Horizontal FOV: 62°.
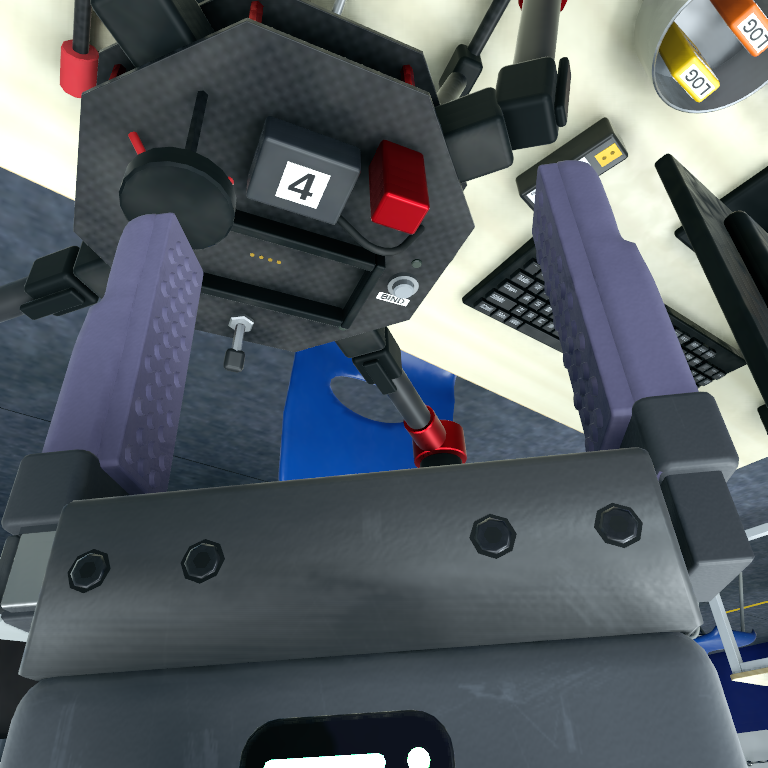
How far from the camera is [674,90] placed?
537 mm

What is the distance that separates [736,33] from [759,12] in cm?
1.8

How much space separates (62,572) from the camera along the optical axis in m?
0.070

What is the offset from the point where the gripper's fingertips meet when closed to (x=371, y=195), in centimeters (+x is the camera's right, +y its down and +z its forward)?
(-0.1, -5.3, 16.0)

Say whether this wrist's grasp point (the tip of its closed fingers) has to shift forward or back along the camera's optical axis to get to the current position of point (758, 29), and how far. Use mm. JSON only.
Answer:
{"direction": "forward", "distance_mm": 335}

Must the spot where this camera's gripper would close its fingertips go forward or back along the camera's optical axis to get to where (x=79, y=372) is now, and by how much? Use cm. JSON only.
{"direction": "back", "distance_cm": 2.6}

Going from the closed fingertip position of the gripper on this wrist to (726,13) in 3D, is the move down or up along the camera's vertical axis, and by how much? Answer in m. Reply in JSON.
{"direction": "up", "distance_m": 0.240}

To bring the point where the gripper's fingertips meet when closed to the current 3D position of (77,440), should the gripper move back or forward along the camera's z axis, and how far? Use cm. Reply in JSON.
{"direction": "back", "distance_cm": 3.4}

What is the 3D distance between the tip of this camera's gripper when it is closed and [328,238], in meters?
0.216

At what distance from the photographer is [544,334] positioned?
81.3 cm

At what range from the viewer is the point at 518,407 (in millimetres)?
2393

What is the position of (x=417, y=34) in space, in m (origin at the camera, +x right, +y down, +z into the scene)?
(0.027, -0.285, 0.516)

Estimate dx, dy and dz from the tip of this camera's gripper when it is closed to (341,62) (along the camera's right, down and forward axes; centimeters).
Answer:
(-1.3, -10.0, 13.5)

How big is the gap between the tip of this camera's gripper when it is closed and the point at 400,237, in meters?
0.220

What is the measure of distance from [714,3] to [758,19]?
40mm

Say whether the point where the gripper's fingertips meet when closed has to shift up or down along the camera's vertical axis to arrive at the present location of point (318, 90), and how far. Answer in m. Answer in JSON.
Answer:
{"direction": "up", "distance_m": 0.093}

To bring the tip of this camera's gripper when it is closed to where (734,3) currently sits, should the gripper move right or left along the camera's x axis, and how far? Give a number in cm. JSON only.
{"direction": "right", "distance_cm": 26.1}

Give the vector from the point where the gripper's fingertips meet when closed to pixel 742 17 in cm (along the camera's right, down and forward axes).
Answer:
(26.3, -23.1, 32.8)

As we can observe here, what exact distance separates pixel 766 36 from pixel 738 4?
0.032m

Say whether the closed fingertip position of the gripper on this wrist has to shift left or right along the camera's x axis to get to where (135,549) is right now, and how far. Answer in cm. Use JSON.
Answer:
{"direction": "left", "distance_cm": 2.3}
